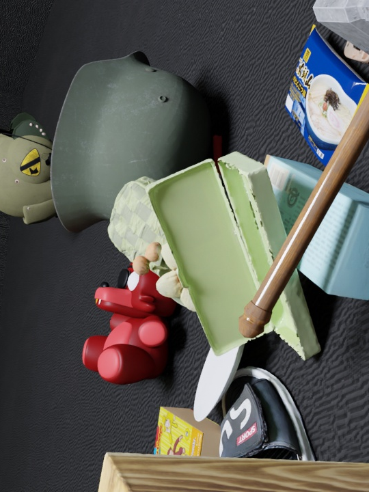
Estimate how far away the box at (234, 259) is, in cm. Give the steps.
Edges: (231, 153), (304, 359)
True span ≈ 19.0 cm
Span in pixels = sqrt((304 - 231)^2 + (359 - 153)^2) = 219 px
Focal length ≈ 630 px
Distance from the camera = focal length * true span / span in pixels = 630 * 19.0 / 219 = 54.7 cm
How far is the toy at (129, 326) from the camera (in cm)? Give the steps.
Edges: (131, 267), (106, 381)
True span ≈ 16.3 cm
Span in pixels = sqrt((131 - 106)^2 + (381 - 267)^2) = 117 px
Distance from the camera = focal length * true span / span in pixels = 630 * 16.3 / 117 = 87.8 cm
